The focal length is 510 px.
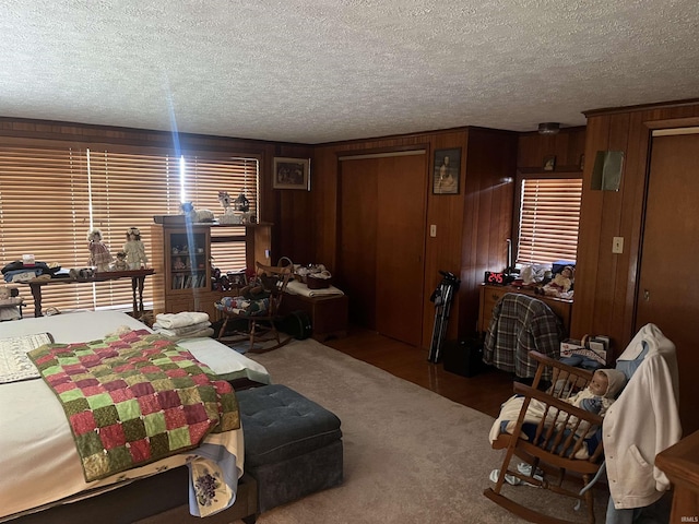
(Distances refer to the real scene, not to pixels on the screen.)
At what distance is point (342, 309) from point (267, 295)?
85 centimetres

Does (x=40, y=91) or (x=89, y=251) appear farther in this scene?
(x=89, y=251)

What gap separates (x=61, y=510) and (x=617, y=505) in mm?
2271

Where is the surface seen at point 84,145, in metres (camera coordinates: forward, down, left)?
(4.75, -1.08, 2.45)

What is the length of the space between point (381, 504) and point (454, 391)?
1725 mm

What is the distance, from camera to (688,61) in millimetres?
2352

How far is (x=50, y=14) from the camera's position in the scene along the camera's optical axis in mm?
1858

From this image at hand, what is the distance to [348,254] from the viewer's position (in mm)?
6199

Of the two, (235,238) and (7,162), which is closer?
(7,162)

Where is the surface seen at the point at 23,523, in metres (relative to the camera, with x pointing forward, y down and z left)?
(1.90, 0.97, 1.21)

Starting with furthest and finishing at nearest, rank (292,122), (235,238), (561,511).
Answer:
(235,238)
(292,122)
(561,511)

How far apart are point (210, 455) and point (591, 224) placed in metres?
3.04

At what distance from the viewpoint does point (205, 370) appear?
2.52m

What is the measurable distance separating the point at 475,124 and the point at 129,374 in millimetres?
3515

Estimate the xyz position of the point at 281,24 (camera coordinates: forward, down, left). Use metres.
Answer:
(1.91, -0.88, 0.25)

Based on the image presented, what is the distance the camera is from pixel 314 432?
264 centimetres

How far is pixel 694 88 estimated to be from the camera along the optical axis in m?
2.90

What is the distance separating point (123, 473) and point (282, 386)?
1.25 metres

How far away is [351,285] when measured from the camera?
20.3 ft

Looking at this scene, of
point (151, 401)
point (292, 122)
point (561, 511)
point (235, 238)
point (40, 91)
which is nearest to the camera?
point (151, 401)

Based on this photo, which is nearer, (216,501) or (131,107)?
(216,501)

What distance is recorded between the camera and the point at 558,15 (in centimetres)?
177

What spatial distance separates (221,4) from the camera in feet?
5.67
